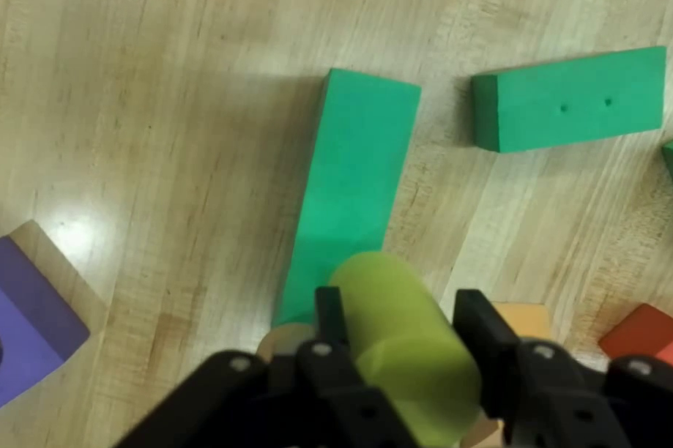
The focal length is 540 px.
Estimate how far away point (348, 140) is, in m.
0.215
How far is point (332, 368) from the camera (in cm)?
11.7
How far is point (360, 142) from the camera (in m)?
0.215
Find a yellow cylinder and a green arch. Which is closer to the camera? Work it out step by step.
Yellow cylinder: pixel (405, 340), depth ≈ 14.1 cm
Green arch: pixel (359, 168), depth ≈ 21.8 cm
Comparison: 14.1 < 21.8
Answer: yellow cylinder
